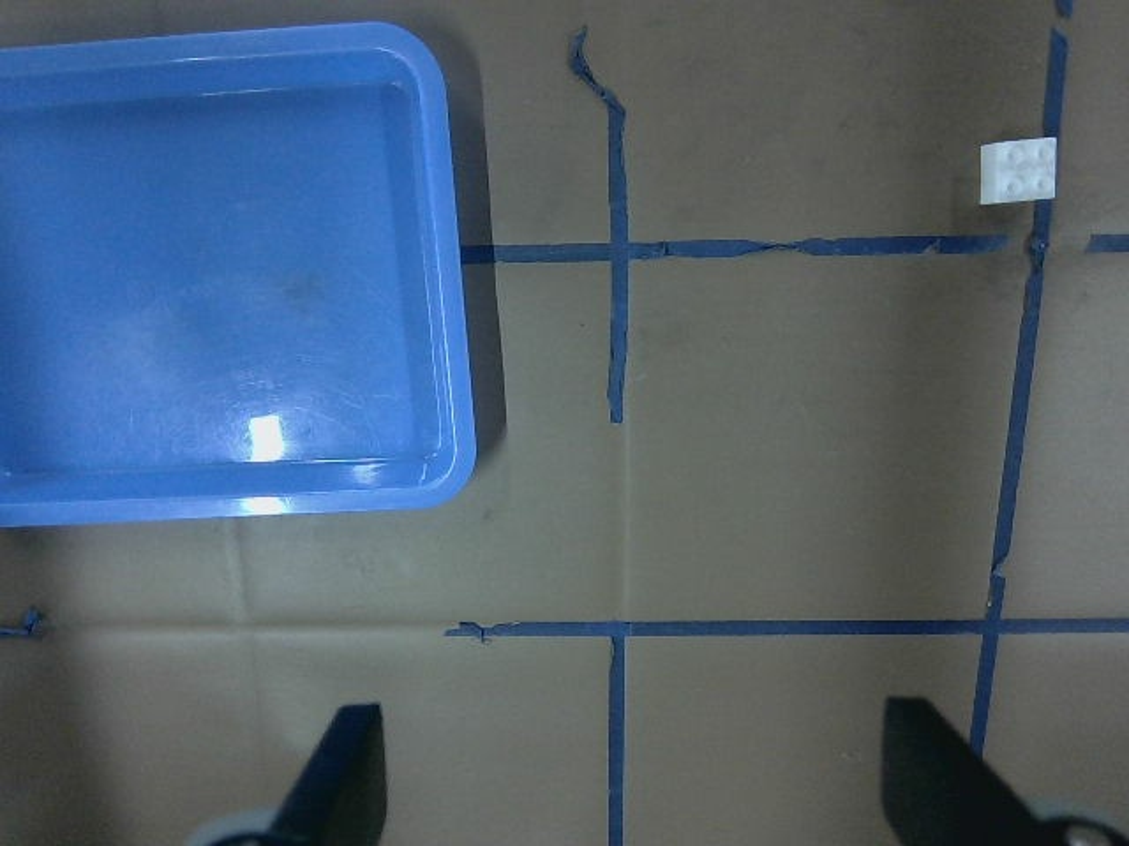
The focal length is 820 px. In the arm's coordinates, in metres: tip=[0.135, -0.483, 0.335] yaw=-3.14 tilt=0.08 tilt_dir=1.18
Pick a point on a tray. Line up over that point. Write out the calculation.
Tray: at (448, 265)
Where the gripper would land: (605, 416)
Gap right in the picture ≈ -0.084 m
Gap up in the picture ≈ 0.091 m
Picture right, in the arm's axes = (cos(yaw), sin(yaw)) = (cos(-3.14), sin(-3.14)) = (-1.000, -0.002)
Picture up, in the arm's axes = (-sin(yaw), cos(yaw)) = (0.002, -1.000)
Move = gap right × picture right + gap up × picture up = -0.084 × (-1.000, -0.002) + 0.091 × (0.002, -1.000) = (0.084, -0.091) m
Target = tip + move = (0.135, -0.483) + (0.084, -0.091) = (0.219, -0.574) m
Distance to move = √(0.084² + (-0.091)²) = 0.124 m
Lined up before moving (within 0.02 m)? 0.124 ≥ 0.02, so no
